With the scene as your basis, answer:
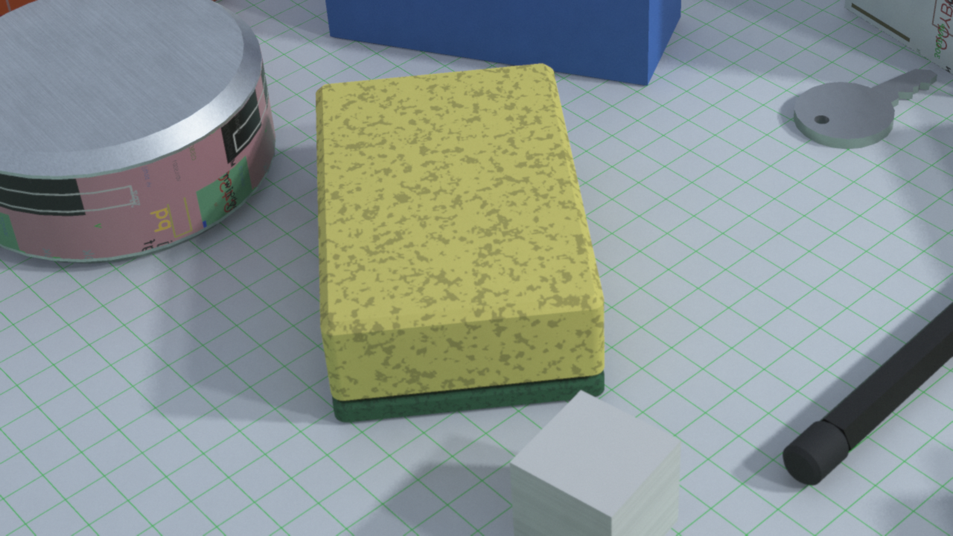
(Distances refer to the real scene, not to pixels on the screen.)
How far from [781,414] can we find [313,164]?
0.149 metres

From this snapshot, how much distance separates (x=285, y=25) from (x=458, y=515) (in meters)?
0.202

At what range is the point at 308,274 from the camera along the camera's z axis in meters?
0.399

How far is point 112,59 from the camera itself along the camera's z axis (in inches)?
16.26

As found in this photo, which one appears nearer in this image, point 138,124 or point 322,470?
point 322,470

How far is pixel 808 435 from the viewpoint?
1.103ft

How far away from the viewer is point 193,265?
0.404 m

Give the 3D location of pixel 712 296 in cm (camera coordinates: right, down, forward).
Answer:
(5.6, 0.7, 38.4)

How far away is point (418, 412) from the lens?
358mm

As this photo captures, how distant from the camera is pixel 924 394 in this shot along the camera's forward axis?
1.170ft

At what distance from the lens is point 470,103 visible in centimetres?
39.9

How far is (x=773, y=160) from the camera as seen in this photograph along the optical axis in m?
0.423

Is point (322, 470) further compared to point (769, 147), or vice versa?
point (769, 147)

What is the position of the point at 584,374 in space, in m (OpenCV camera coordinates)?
(0.024, 0.024, 0.355)

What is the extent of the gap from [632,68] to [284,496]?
170 mm

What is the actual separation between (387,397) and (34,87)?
12.7cm

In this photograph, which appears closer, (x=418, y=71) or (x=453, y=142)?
(x=453, y=142)
